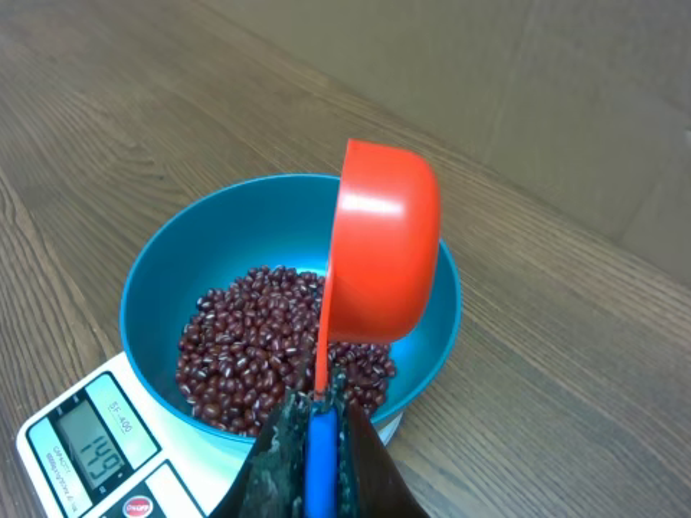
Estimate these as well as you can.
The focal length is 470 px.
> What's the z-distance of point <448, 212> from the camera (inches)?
16.9 in.
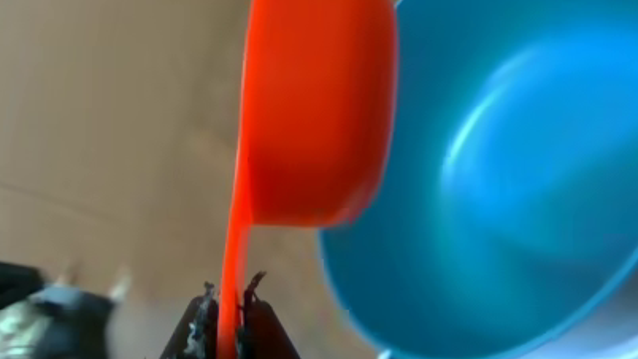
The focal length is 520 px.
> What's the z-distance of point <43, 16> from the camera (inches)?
32.1 in.
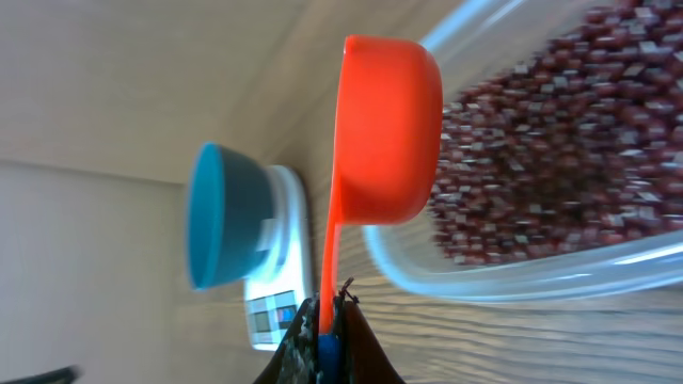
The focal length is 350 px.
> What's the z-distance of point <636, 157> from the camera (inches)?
4.9 in.
